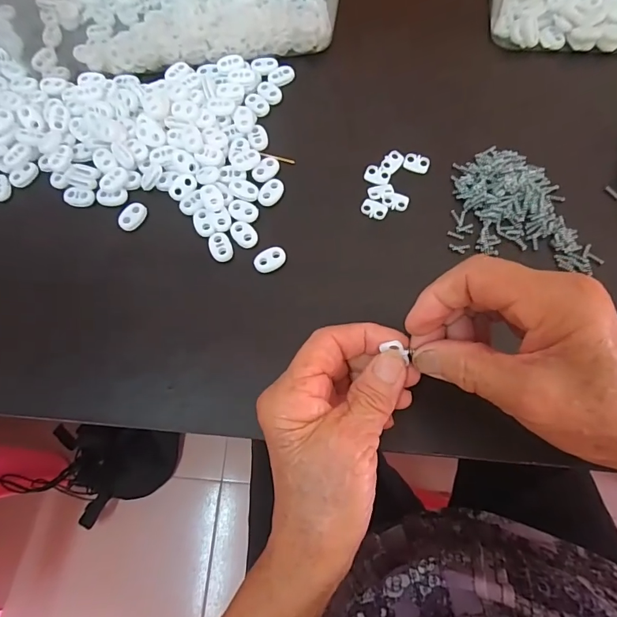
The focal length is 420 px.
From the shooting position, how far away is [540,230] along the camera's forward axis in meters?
0.299

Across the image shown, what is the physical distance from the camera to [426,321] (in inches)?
8.15

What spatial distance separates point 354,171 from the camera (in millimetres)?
322

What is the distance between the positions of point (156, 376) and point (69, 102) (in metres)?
0.236

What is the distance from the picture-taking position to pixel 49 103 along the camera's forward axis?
0.337 metres

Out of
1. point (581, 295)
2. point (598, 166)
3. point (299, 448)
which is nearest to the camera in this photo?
point (581, 295)

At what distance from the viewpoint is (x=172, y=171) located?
12.58 inches

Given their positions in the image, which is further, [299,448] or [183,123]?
[183,123]

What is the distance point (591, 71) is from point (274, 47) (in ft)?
0.861

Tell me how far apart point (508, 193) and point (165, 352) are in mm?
263

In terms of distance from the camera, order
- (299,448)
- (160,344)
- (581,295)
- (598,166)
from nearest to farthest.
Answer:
(581,295), (299,448), (160,344), (598,166)

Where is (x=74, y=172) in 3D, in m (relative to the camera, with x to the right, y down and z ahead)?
(-0.177, -0.103, 0.322)

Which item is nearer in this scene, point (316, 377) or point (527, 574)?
point (316, 377)

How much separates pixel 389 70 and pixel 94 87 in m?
0.240

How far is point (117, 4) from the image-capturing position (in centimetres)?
37.5

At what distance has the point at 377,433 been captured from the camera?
203 millimetres

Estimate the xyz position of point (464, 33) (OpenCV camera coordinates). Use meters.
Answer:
(0.133, -0.234, 0.362)

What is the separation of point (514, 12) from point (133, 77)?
1.065ft

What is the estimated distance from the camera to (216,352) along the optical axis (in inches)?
11.00

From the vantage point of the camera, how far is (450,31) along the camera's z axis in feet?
1.189

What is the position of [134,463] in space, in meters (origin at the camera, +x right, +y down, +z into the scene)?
(-0.388, 0.345, 0.947)

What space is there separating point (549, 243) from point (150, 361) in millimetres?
282

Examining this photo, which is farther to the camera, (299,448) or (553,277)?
(299,448)
